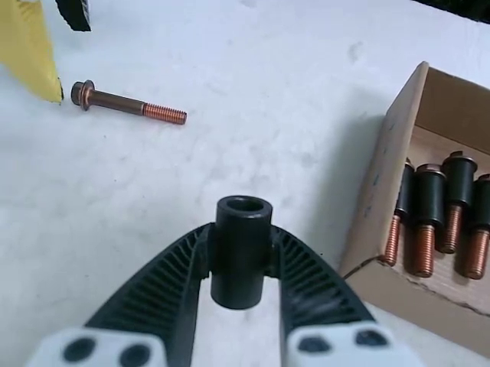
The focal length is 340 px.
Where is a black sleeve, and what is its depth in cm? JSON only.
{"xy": [242, 256], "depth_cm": 12.4}
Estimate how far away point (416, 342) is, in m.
0.180
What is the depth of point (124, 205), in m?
0.202
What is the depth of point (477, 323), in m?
0.154
